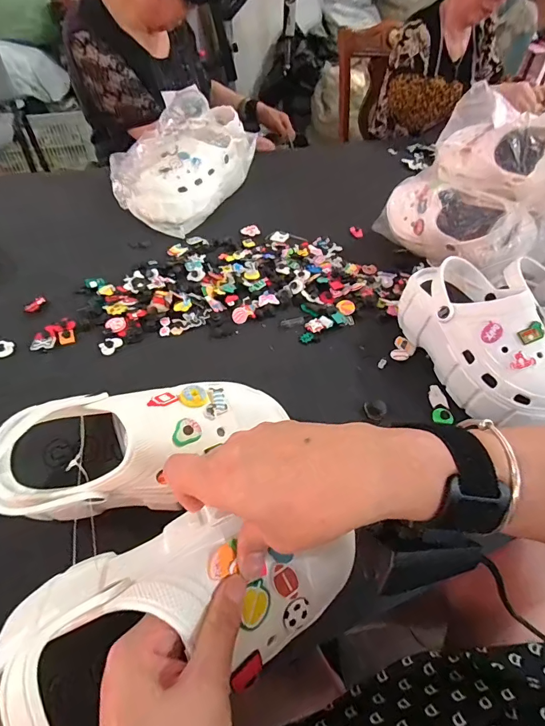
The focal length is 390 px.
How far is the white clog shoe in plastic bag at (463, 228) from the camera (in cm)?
61.4
